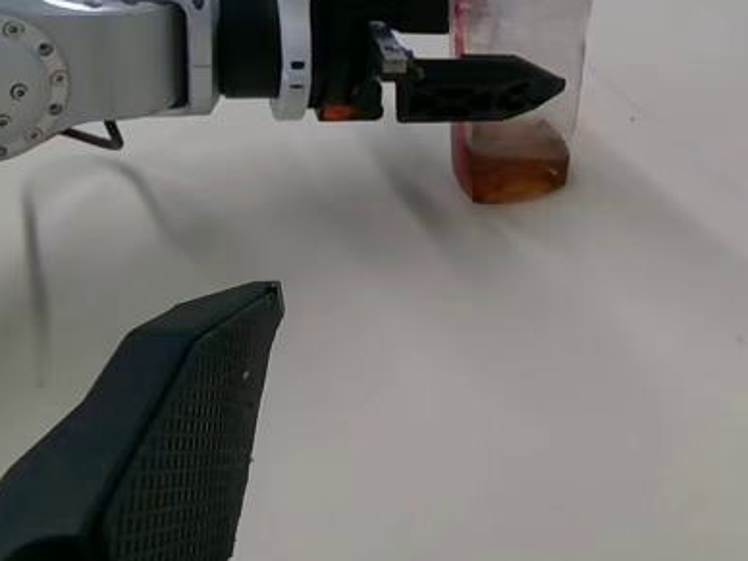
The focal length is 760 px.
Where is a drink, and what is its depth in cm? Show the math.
Position in the image: (517, 160)
Opposite edges: (455, 165), (569, 159)
Size in the image = sqrt((569 - 455)**2 + (165 - 159)**2) = 114 px
Real size ~ 5.9 cm
Distance = focal length * real size / size in the image = 760 * 5.9 / 114 = 39.3 cm
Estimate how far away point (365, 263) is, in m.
0.355
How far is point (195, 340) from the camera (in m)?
0.077
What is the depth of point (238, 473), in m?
0.085
